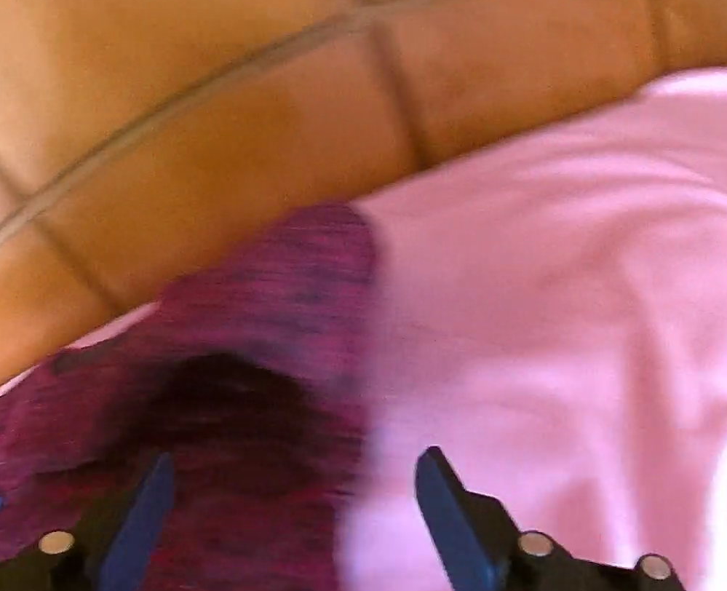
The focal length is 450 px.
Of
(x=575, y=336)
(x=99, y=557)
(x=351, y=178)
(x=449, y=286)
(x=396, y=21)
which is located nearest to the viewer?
(x=99, y=557)

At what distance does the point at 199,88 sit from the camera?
1.129 ft

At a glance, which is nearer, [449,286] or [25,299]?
[449,286]

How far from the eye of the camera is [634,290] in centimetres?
21.0

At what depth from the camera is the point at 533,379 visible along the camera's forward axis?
0.661 feet

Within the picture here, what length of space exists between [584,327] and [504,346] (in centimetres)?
4.4

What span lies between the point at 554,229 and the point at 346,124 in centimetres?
22.4

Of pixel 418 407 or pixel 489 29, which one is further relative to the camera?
pixel 489 29

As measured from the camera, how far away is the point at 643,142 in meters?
0.301

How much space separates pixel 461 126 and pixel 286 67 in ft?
0.591

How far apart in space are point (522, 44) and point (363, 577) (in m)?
0.456

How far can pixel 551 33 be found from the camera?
14.73 inches

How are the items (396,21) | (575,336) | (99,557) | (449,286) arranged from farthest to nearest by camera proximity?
(396,21) > (449,286) > (575,336) > (99,557)

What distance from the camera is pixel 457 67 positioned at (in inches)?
15.15

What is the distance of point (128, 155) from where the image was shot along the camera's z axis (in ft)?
1.189

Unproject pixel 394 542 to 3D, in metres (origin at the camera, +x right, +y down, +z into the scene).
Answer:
(0.015, 0.097, 0.159)

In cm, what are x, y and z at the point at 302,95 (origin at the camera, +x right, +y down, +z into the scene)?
(-4.9, -18.1, 37.4)

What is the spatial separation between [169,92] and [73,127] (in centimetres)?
9.7

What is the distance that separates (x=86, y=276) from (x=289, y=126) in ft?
0.905

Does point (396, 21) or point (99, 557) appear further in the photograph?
point (396, 21)

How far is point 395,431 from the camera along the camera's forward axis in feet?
0.668

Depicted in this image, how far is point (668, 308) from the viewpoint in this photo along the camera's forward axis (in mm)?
191

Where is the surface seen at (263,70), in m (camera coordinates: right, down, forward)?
(-0.079, -0.198, 0.350)
